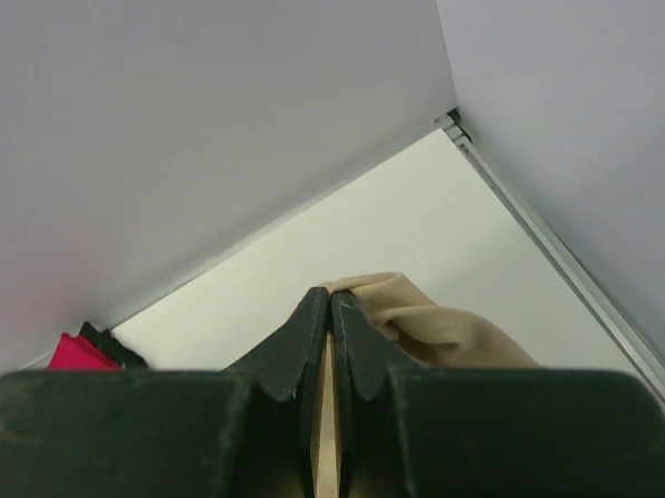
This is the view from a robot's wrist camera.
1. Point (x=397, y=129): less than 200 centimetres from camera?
yes
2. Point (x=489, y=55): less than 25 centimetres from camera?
no
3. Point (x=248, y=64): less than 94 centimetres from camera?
yes
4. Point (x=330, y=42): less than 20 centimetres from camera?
no
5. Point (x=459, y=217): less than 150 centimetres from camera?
yes
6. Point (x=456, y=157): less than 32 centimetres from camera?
no
